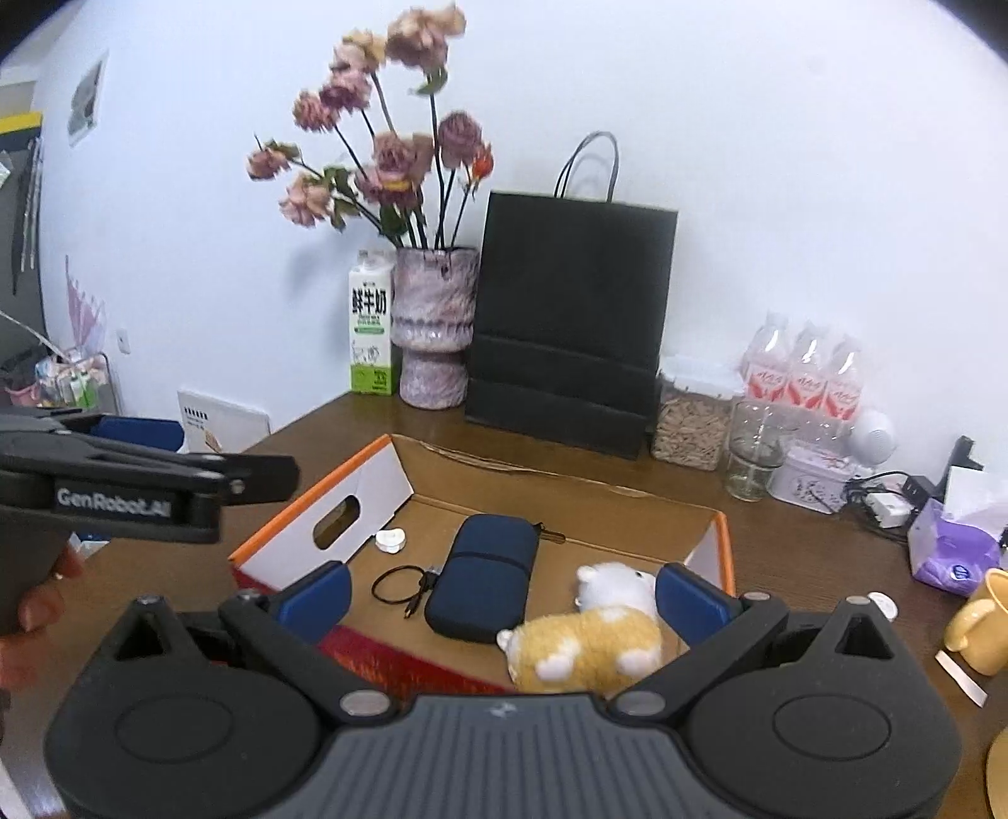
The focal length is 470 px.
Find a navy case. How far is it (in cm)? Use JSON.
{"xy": [477, 598], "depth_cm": 33.9}
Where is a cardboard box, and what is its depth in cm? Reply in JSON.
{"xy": [411, 484], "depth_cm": 48.5}
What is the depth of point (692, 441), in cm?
58.8
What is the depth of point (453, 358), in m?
0.686
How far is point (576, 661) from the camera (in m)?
0.265
